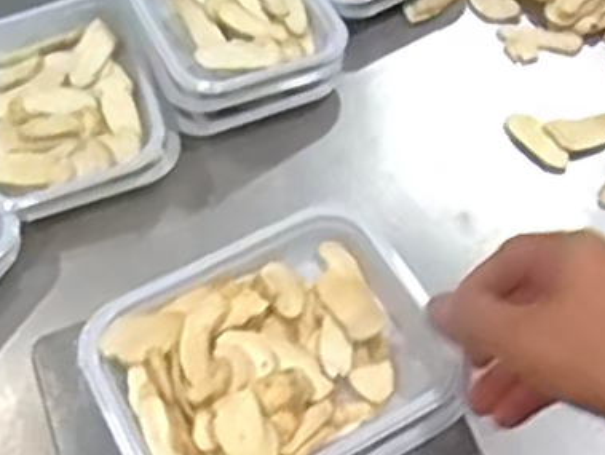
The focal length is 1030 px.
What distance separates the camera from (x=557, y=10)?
0.692 metres

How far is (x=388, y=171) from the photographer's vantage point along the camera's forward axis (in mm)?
644

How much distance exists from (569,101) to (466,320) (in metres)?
0.301

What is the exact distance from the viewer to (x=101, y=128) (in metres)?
0.643

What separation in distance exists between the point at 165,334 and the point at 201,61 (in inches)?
8.51

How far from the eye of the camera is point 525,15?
699 millimetres

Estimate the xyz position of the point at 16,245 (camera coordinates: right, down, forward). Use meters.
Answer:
(-0.170, 0.010, 0.631)

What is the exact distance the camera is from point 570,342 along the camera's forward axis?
37.7 centimetres

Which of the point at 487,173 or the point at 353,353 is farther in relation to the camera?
the point at 487,173

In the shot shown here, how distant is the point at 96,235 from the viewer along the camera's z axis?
2.100ft

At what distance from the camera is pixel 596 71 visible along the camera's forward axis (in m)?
0.674

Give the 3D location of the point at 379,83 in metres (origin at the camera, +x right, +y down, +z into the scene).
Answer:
(0.051, -0.096, 0.681)

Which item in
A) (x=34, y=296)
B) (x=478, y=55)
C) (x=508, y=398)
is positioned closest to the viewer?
(x=508, y=398)

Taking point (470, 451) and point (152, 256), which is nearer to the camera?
point (470, 451)

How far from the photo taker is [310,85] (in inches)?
26.52

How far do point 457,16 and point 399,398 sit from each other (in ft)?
1.104

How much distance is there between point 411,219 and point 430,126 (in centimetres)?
6.9

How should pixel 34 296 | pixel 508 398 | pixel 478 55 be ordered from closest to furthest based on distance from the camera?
pixel 508 398 → pixel 34 296 → pixel 478 55

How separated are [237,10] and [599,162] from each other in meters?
0.249

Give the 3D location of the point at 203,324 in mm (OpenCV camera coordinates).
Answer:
(-44, 44, 471)

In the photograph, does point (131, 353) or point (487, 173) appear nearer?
point (131, 353)

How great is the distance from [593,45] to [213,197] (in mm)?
277

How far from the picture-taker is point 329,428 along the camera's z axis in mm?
452
